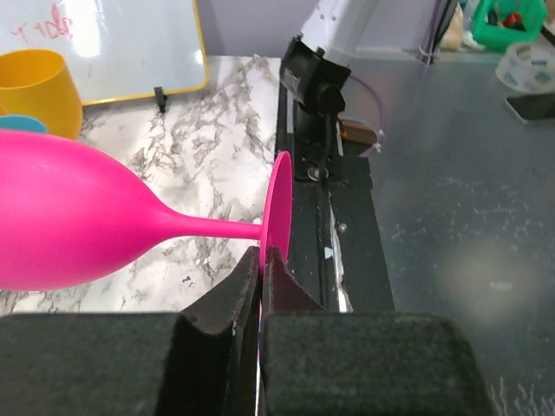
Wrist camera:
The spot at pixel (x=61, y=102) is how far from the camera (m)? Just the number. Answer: 0.376
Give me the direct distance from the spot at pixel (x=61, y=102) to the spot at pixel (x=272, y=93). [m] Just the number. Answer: 0.362
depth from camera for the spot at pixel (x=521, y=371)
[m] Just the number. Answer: 0.345
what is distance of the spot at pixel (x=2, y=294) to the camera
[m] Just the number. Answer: 0.380
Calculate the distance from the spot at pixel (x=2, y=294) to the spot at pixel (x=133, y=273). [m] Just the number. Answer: 0.144
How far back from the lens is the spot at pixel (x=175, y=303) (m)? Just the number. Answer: 0.379
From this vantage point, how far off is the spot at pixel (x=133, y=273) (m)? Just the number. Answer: 0.401
